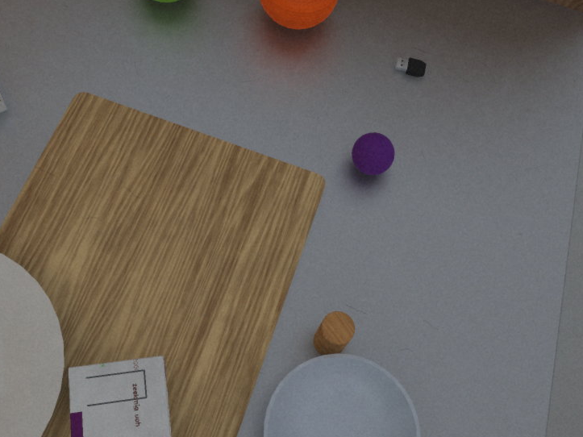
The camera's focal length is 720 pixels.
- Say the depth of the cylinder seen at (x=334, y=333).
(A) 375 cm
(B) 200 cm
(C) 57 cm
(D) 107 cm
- (C) 57 cm
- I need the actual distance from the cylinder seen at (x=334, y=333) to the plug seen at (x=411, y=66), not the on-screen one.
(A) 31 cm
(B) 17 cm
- (A) 31 cm
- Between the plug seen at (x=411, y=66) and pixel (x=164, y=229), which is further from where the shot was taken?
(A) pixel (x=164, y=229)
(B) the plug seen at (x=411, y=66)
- (B) the plug seen at (x=411, y=66)
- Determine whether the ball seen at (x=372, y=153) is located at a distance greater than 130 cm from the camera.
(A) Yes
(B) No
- (B) No
